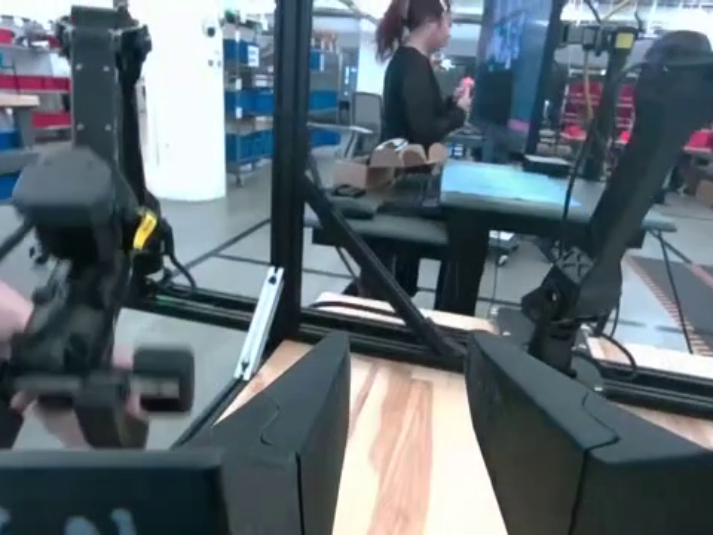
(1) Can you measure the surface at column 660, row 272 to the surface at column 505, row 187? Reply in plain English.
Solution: Roughly 359.8 centimetres.
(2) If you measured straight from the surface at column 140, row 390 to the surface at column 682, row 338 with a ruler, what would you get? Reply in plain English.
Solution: About 329.5 centimetres, straight-line.
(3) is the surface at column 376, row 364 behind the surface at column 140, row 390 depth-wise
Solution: yes
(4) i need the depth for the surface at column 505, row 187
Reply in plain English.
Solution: Maybe 108.8 centimetres.
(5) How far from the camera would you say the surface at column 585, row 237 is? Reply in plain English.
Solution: I'd say 53.7 centimetres.
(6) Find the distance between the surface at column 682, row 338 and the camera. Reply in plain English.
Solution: 281.6 centimetres, roughly.
